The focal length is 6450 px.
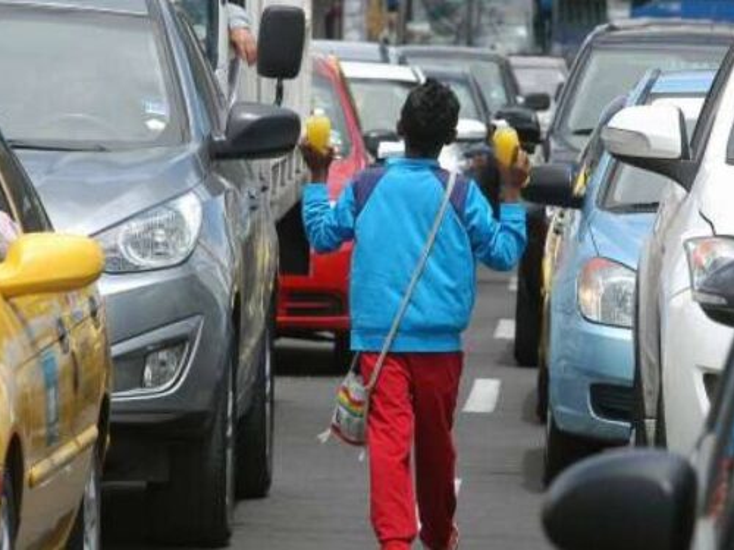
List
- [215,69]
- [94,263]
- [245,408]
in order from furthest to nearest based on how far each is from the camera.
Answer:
[215,69]
[245,408]
[94,263]

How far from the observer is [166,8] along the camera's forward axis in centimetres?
2297

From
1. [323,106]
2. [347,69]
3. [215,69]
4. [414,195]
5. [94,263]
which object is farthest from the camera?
[347,69]

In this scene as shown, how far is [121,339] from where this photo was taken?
1990 centimetres

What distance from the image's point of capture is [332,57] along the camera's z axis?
140 feet

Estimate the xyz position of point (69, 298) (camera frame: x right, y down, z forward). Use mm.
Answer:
(-760, 60, 16478)

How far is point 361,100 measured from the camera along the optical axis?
160 ft

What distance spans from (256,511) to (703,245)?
6.24 metres

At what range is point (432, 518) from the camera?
1933 centimetres

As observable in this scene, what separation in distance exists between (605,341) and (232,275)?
9.05ft

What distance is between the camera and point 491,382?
33989 mm

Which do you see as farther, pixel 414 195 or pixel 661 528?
pixel 414 195

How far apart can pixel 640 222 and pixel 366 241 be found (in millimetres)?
5889

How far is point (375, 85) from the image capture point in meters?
48.9

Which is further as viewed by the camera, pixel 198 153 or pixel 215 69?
pixel 215 69

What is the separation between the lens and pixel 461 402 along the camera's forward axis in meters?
31.7

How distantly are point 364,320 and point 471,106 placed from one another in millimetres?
40522

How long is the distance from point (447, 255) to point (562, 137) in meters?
19.3

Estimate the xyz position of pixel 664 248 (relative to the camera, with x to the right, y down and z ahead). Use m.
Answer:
(0.86, -0.08, 18.59)

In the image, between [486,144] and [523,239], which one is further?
[486,144]

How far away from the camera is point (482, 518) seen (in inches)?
903

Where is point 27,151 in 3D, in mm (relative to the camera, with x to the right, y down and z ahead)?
(-1109, -403, 21051)

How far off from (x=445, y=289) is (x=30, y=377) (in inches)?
172
